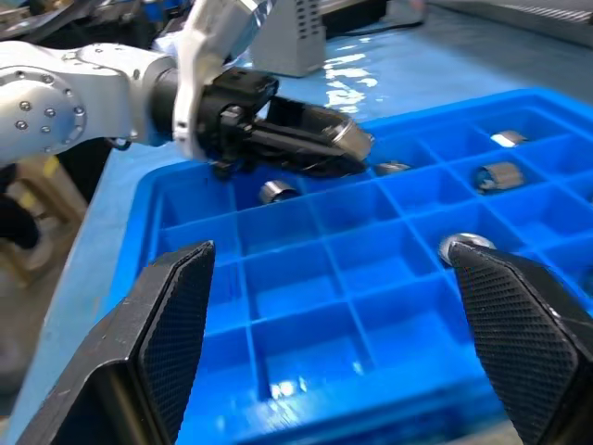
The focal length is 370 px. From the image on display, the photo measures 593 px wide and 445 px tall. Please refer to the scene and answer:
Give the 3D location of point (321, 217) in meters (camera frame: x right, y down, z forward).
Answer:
(0.023, -0.003, 0.254)

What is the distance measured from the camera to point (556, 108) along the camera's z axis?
10.78 inches

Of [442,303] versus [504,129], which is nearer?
[442,303]

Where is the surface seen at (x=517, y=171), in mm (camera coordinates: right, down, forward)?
(154, -34, 242)

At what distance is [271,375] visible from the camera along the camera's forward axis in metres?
0.187

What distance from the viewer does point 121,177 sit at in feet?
1.268

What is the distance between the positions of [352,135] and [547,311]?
16.7cm

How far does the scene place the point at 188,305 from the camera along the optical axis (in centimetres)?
8.0

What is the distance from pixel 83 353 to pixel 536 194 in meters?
0.255

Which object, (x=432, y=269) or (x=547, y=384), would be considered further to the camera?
(x=432, y=269)

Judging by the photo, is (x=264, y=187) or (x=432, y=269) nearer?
(x=432, y=269)

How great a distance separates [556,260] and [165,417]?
0.208 m

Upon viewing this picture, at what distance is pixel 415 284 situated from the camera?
18.7 centimetres

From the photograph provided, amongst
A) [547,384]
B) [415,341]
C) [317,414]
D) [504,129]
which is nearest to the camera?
[547,384]

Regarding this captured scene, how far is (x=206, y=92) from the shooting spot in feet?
0.722

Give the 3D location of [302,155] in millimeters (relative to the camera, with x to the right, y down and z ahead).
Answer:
(8, -38, 211)

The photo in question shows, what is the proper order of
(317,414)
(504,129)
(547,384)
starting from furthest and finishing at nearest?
(504,129) > (317,414) > (547,384)

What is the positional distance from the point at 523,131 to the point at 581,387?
0.949 feet

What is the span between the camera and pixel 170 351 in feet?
0.227

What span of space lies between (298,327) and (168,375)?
0.124 metres

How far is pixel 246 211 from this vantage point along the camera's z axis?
9.74 inches

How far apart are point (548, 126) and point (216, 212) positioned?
0.265 m

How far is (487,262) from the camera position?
3.36 inches
